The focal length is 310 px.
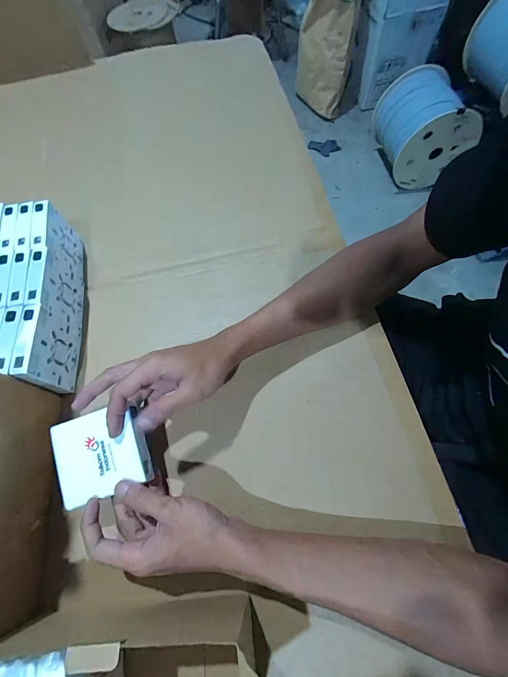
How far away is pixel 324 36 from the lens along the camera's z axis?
1478 millimetres

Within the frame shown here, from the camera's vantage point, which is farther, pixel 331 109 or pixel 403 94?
pixel 331 109

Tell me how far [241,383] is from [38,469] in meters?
0.24

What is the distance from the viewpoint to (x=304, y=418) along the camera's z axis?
381mm

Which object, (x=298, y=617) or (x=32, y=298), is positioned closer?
(x=298, y=617)

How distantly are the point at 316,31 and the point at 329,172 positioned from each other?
0.63m

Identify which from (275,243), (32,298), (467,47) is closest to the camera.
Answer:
(32,298)

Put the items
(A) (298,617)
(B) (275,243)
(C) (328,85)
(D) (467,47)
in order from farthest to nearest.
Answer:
(C) (328,85)
(D) (467,47)
(B) (275,243)
(A) (298,617)

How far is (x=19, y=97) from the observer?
66.5 cm

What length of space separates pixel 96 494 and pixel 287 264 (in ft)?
1.23

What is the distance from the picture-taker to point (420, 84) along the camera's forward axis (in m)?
1.28

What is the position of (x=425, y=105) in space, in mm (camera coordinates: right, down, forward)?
(707, -961, 1260)

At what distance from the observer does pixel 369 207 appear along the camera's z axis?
4.652ft

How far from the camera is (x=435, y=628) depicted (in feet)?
0.77

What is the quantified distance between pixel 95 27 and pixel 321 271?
6.869 feet

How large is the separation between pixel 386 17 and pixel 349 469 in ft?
6.39

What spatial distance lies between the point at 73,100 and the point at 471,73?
5.462 ft

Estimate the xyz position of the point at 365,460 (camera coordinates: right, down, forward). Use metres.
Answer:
(0.130, 0.142, 0.356)

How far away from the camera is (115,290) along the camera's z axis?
465mm

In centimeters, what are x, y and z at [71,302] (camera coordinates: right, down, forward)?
(-25.6, -5.0, 42.8)

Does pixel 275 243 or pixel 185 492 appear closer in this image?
pixel 185 492

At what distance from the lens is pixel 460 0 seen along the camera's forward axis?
115.2 centimetres

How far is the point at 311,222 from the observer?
48.7cm
